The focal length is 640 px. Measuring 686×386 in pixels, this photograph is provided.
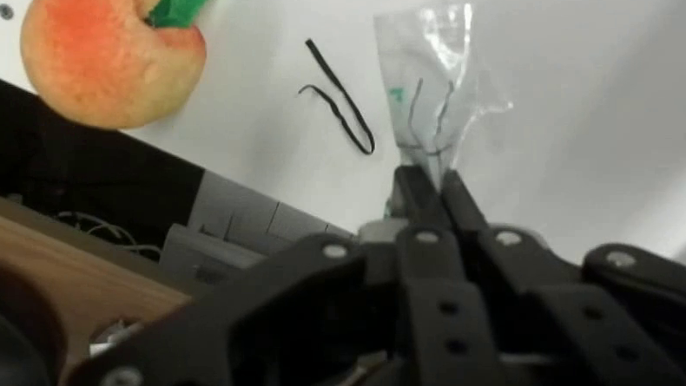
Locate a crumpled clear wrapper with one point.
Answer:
(431,80)

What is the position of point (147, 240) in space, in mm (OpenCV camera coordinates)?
(-395, 96, 1249)

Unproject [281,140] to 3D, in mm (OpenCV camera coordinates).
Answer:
(-29, -25, 296)

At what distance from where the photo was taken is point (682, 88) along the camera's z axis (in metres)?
0.277

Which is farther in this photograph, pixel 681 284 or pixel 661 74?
pixel 661 74

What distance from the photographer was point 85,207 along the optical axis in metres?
1.225

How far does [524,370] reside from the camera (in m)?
0.095

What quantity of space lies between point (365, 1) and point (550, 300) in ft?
0.628

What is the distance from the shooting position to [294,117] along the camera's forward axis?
0.954 ft

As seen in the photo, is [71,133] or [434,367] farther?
[71,133]

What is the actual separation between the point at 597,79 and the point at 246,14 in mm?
149

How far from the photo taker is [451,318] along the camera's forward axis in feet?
0.307

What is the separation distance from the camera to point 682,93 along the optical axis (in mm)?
279

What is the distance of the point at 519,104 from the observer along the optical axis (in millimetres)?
284

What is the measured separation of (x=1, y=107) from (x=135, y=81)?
1091 millimetres

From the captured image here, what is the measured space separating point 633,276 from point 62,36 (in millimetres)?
190

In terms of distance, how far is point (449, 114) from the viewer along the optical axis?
15.5 centimetres

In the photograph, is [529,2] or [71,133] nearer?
[529,2]
